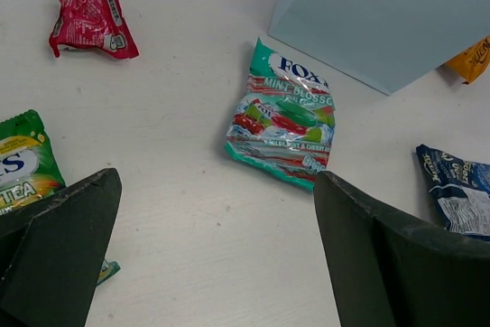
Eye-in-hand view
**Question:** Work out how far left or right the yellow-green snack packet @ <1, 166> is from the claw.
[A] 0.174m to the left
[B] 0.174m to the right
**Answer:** [A]

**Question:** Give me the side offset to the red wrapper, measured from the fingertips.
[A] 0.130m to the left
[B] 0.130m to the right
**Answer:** [A]

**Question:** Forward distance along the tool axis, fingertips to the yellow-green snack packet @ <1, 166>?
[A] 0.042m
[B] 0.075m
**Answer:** [B]

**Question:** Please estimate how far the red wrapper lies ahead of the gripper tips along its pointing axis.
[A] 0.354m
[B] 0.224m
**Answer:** [B]

